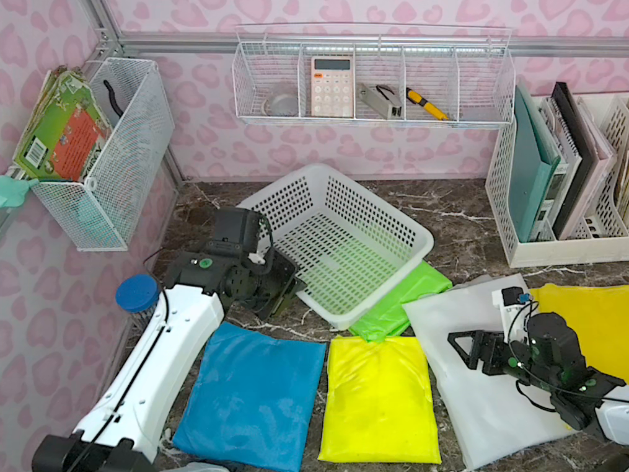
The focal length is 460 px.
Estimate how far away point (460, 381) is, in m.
0.863
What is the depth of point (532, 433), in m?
0.802
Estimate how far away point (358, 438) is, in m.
0.793
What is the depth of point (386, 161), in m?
1.234
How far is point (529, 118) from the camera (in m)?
0.904
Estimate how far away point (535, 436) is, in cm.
79.9
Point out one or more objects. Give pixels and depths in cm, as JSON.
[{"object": "teal folder", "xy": [534, 164], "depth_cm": 83.4}, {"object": "round metal tin", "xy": [276, 103], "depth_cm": 95.4}, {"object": "green red booklet", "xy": [68, 124], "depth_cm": 74.4}, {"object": "white pink calculator", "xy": [332, 82], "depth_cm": 96.6}, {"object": "yellow utility knife", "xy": [411, 95], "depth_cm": 100.6}]
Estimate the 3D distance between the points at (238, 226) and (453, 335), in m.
0.424
